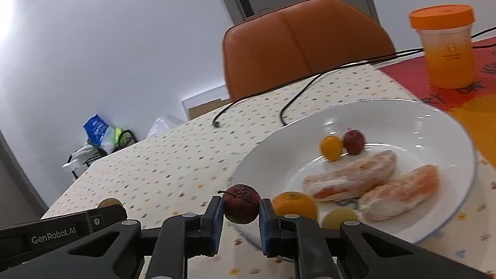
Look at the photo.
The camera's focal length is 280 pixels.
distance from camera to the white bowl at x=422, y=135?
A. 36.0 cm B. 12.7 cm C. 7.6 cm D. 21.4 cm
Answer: D
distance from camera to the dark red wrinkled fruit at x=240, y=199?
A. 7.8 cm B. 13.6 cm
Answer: B
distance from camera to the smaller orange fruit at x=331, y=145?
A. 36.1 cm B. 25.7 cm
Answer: B
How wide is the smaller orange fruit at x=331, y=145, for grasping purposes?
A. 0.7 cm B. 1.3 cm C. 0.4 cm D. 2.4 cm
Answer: D
